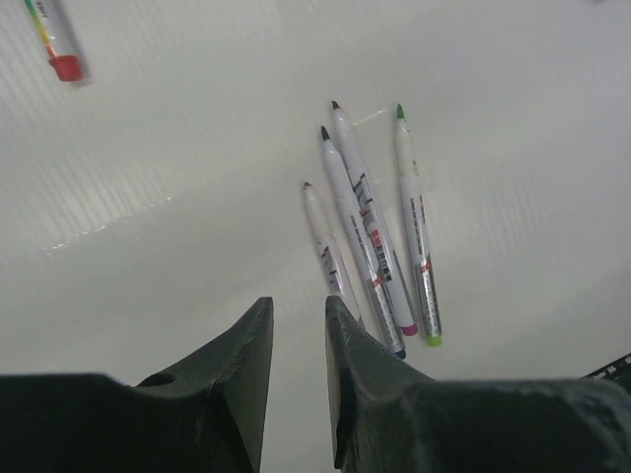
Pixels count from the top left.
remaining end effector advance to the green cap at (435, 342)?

About 0.9 in, forward only.

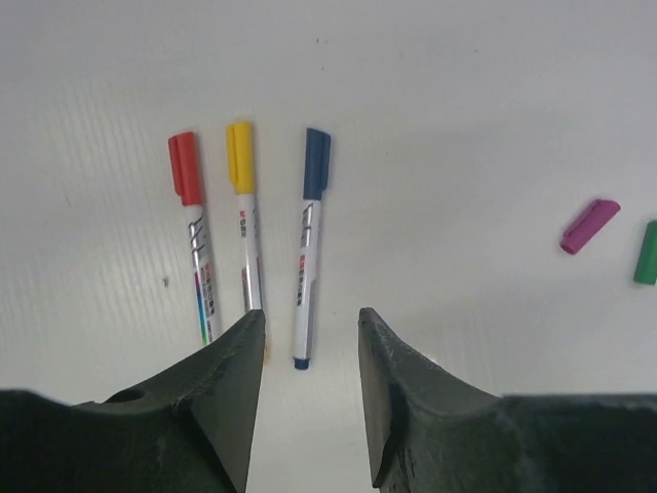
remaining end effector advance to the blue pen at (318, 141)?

About 4.6 in, forward only.

